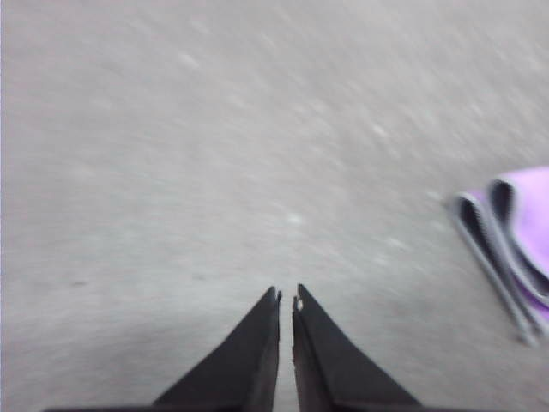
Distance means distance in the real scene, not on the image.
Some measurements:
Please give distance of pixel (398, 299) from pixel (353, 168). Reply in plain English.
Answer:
The 3D distance between pixel (398, 299) and pixel (353, 168) comes to 12.9 centimeters.
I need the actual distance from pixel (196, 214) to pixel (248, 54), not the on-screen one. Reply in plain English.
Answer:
Measured point to point, pixel (196, 214) and pixel (248, 54) are 25.3 centimeters apart.
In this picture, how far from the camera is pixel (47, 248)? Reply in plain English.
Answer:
Seen from the camera, pixel (47, 248) lies at a depth of 26.5 centimeters.
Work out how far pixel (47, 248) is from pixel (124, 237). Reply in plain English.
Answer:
The real-world distance between pixel (47, 248) and pixel (124, 237) is approximately 4.9 centimeters.
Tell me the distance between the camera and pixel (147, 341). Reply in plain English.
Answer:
In camera coordinates, pixel (147, 341) has a depth of 23.0 centimeters.
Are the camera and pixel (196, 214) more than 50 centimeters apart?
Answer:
No.
